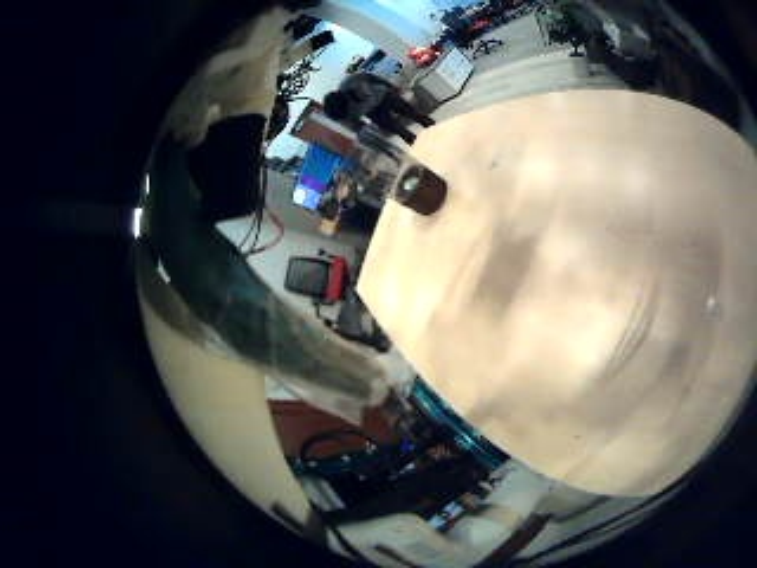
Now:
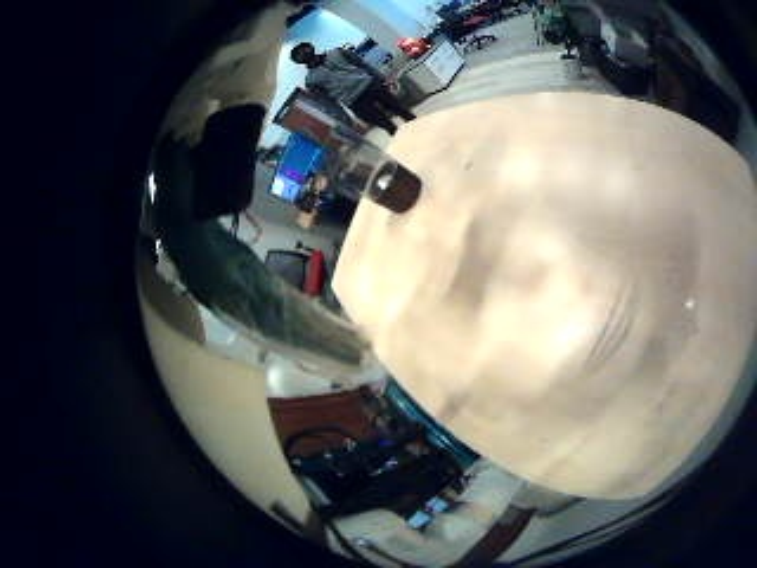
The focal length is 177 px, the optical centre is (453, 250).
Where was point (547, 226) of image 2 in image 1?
[571, 224]
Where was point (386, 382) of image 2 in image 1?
[413, 383]
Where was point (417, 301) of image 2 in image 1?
[444, 302]
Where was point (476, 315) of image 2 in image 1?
[503, 316]
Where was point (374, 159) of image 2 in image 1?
[395, 166]
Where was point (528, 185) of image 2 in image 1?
[550, 185]
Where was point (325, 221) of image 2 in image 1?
[347, 228]
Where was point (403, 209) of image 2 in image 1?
[429, 211]
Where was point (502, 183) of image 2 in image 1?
[523, 184]
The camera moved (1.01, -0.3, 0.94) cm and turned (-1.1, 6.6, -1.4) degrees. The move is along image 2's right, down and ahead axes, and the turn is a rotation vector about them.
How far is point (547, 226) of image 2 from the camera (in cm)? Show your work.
Same point in image 1: (571, 224)
Lens distortion: too large to triangulate
Depth by eye: about 24.8 cm
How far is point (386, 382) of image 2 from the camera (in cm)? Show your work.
Same point in image 1: (413, 383)
Lens distortion: too large to triangulate
Depth by eye: about 40.5 cm
